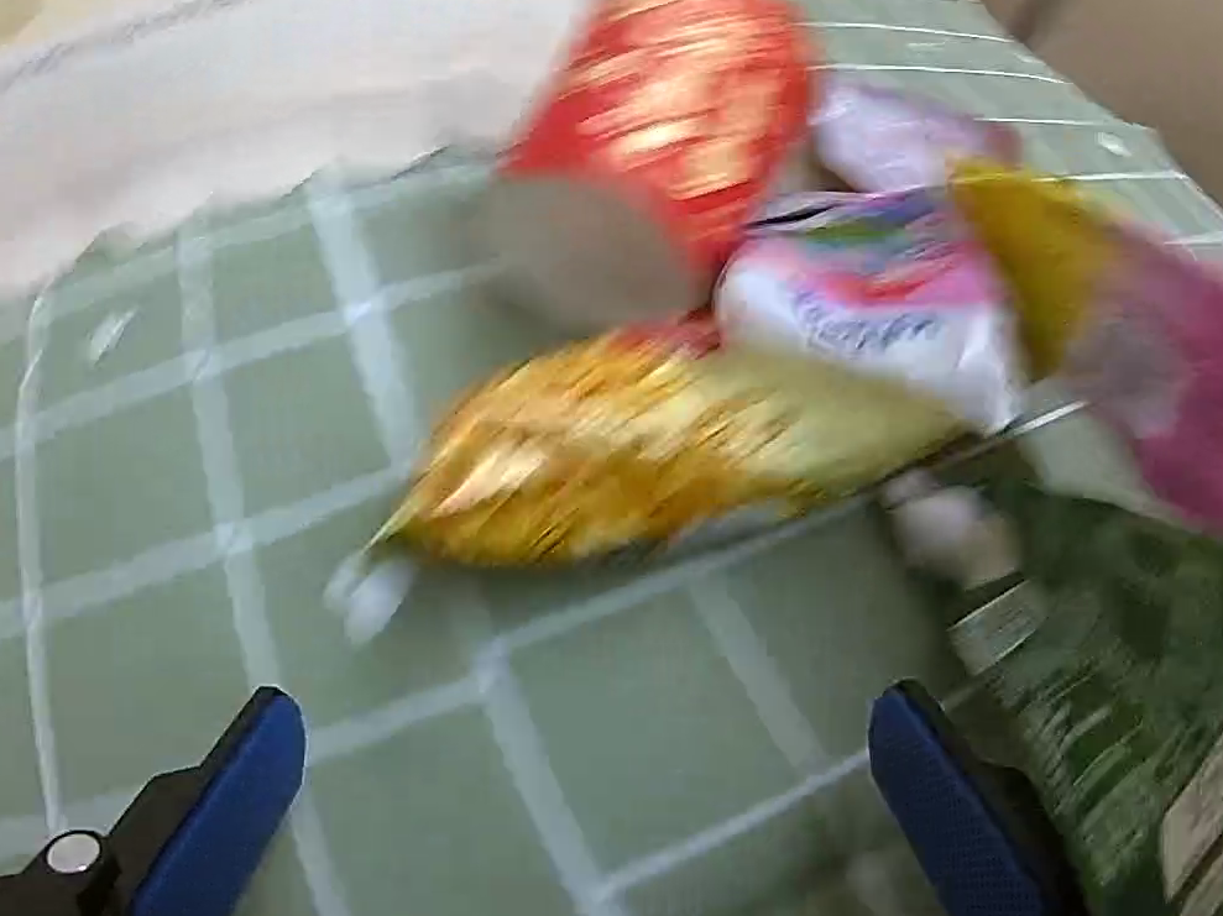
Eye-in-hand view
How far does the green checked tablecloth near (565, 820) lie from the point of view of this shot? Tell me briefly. Depth: 11.8 cm.
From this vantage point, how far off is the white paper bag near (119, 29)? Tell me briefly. It's about 17.4 cm away.
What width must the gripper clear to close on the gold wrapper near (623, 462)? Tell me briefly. Approximately 3.8 cm.
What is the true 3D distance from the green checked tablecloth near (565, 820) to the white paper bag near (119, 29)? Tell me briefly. I'd say 25.4 cm.
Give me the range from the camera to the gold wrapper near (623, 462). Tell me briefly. 12.2 cm.
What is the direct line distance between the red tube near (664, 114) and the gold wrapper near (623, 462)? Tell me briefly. About 7.2 cm.
